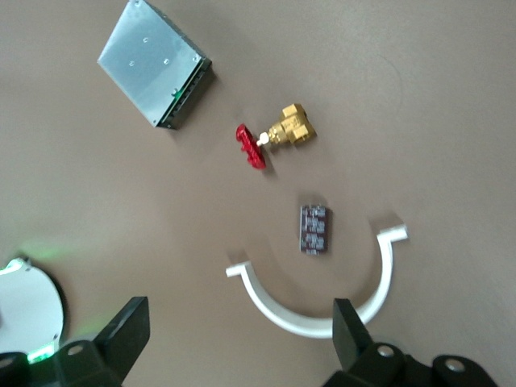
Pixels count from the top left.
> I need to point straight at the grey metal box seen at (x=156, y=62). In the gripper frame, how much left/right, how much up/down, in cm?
left: 11.1, then up: 20.0
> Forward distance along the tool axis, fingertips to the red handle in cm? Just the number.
15.9
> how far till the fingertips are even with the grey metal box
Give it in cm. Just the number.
21.3
